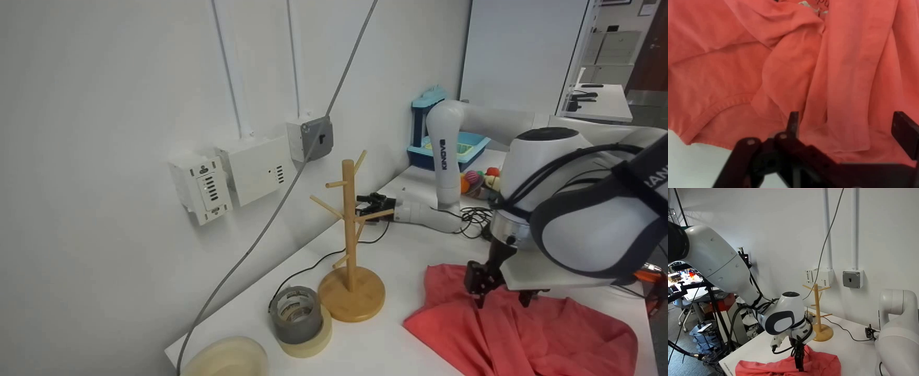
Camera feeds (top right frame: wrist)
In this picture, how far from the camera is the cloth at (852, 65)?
181 mm

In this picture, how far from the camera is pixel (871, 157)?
241 mm

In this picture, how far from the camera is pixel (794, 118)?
143 mm

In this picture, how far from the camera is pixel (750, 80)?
235 mm

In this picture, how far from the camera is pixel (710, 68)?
237 mm

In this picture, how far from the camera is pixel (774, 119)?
234 mm

